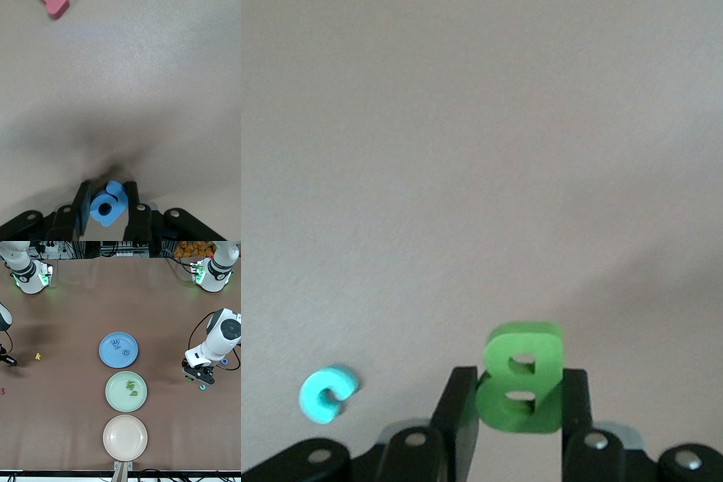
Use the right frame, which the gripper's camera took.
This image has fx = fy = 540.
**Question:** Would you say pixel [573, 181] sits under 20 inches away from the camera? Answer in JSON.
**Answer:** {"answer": true}

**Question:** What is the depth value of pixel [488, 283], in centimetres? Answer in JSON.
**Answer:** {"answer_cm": 27}

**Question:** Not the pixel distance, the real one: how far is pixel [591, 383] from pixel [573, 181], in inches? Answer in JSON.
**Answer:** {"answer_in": 4}

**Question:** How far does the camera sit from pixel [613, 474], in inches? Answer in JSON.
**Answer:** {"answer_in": 4}

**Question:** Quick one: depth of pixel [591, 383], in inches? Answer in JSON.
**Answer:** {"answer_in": 10}

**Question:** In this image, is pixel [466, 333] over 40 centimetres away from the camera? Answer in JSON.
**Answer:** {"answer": false}

